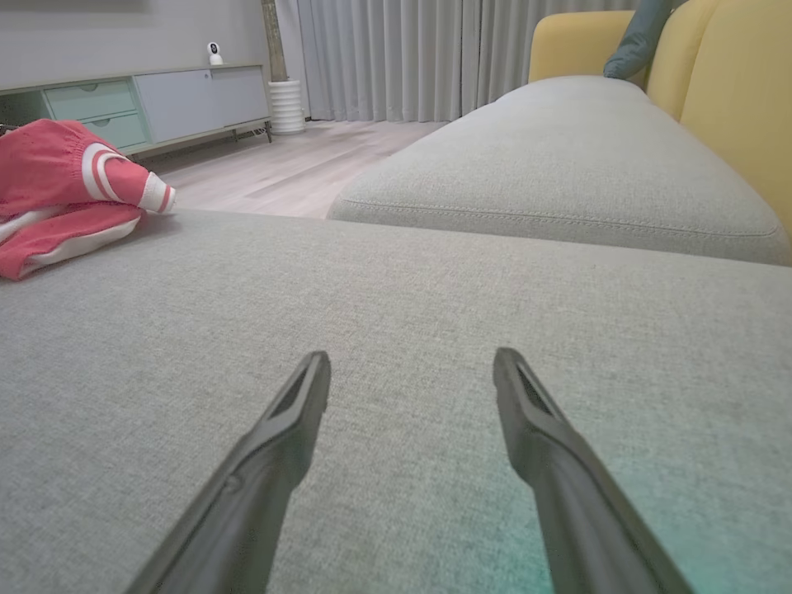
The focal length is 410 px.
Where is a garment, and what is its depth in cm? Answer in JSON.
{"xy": [35, 198], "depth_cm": 28.0}
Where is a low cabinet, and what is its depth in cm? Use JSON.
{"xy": [125, 102], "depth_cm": 195.2}
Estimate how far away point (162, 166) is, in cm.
239.8
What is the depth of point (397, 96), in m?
3.530
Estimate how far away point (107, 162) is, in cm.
29.2
